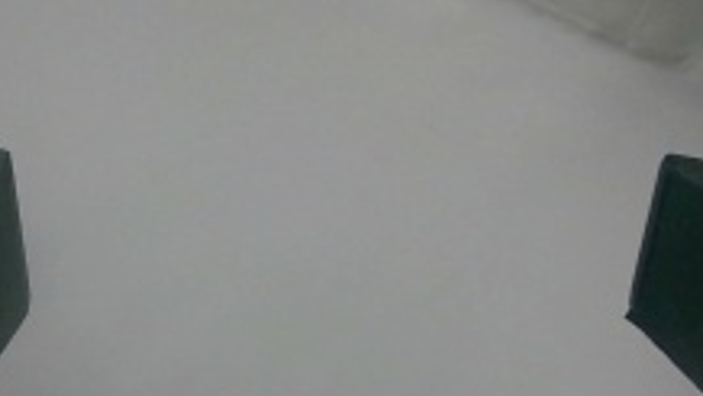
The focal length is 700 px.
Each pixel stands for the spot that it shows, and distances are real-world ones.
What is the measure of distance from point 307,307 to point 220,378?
0.129 ft

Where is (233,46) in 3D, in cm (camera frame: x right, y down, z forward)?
(-5.8, -7.4, 33.9)

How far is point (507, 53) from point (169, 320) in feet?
0.849

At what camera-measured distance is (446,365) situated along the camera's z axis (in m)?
0.218

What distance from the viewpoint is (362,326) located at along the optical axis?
0.223 m

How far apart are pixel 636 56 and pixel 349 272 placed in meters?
0.268

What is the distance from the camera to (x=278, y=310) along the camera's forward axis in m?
0.220

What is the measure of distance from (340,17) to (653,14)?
175 mm

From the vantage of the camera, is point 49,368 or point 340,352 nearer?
point 49,368

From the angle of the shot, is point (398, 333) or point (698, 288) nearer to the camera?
point (698, 288)

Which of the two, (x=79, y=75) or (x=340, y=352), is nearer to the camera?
(x=340, y=352)

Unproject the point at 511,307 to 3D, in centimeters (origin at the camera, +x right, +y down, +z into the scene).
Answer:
(5.3, 3.7, 24.3)

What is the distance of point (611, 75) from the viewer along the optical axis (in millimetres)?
396

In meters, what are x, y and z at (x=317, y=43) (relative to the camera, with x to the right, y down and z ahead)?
(-0.018, -0.079, 0.357)

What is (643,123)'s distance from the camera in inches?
14.22

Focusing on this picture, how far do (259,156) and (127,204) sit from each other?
59mm

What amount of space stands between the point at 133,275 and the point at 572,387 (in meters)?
0.141

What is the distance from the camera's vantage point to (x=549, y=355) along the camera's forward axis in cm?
23.0

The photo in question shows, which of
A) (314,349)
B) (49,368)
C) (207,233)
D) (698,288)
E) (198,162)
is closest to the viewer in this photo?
(698,288)

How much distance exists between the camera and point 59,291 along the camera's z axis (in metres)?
0.206

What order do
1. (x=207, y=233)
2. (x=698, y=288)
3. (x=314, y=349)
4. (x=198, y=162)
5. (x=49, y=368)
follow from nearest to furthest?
(x=698, y=288) → (x=49, y=368) → (x=314, y=349) → (x=207, y=233) → (x=198, y=162)

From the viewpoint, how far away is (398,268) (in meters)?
0.246

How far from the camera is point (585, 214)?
293 mm
